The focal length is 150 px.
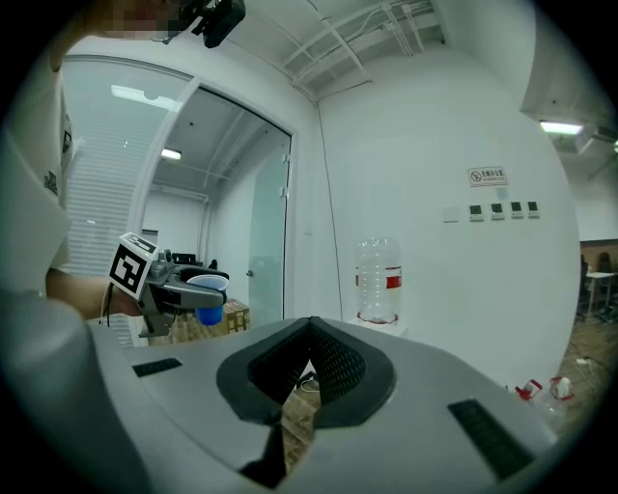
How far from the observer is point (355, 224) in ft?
3.33

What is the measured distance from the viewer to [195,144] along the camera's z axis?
7.512 ft

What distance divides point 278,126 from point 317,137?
448 mm

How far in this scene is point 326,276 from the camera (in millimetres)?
1144

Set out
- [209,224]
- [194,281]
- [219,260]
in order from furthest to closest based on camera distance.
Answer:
[209,224] > [219,260] > [194,281]

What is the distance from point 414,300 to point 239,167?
12.144ft

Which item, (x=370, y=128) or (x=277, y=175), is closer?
(x=370, y=128)

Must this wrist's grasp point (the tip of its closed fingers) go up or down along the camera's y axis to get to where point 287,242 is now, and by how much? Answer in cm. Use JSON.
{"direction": "up", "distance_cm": 8.0}

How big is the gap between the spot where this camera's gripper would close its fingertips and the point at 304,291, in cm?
109.5

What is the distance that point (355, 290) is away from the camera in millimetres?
975

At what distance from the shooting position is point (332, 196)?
1.16 meters

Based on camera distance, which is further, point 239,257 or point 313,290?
point 239,257

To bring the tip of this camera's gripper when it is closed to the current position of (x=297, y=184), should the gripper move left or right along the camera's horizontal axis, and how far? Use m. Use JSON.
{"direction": "left", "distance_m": 0.092}

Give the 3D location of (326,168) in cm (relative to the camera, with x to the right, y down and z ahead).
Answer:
(15.4, -70.5, 122.1)

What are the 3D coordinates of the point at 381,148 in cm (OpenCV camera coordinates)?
(53.6, -73.1, 90.0)

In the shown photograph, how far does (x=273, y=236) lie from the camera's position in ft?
4.07

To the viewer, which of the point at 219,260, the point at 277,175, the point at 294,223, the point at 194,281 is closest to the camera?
the point at 194,281

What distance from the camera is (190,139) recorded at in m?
2.13

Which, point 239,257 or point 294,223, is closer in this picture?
point 294,223

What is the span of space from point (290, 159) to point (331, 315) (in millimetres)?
1341

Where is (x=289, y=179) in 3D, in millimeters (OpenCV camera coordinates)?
(-169, -546, 1132)

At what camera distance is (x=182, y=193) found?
297.6 cm

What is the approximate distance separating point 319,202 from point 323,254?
0.46 metres

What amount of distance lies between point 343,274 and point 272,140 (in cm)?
230.6

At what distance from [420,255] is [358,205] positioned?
1.755ft

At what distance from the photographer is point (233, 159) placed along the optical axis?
9.464 feet

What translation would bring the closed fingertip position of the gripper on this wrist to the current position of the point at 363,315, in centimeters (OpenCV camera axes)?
(30.2, 33.0, 62.2)
